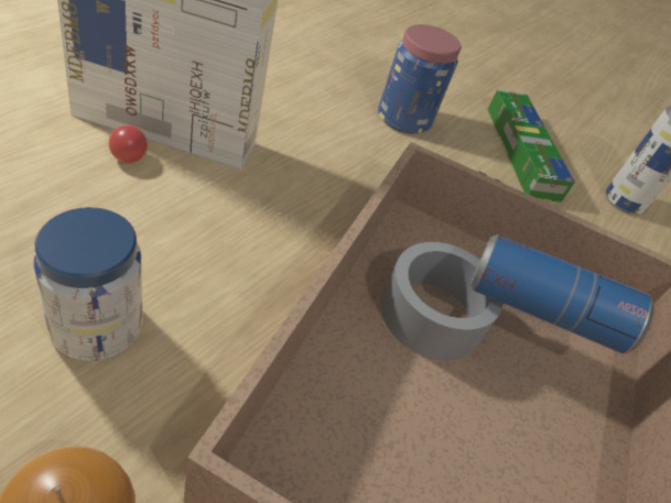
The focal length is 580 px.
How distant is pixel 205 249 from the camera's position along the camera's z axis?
553 millimetres

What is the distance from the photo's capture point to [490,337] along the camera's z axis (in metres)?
0.556

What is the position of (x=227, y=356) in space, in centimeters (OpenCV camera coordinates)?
(-9.0, 8.7, 48.1)

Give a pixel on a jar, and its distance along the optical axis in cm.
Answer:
(89, 282), 38.1 cm

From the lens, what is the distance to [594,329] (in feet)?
1.562

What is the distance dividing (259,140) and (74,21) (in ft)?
0.765

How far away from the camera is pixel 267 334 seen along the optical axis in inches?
19.87

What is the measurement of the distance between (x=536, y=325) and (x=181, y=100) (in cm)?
42.4

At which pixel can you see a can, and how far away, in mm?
(563,294), 476 mm

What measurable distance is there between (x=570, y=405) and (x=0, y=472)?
451 millimetres

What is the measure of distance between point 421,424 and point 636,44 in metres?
1.001

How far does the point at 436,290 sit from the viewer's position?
1.906 ft

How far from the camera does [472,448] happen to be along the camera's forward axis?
474 mm

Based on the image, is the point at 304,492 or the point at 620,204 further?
the point at 620,204

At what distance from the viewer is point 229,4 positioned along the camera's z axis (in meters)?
0.511

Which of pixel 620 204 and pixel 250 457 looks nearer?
pixel 250 457

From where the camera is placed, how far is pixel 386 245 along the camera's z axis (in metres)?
0.607

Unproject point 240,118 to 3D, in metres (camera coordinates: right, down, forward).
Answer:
(-0.099, -0.139, 0.594)
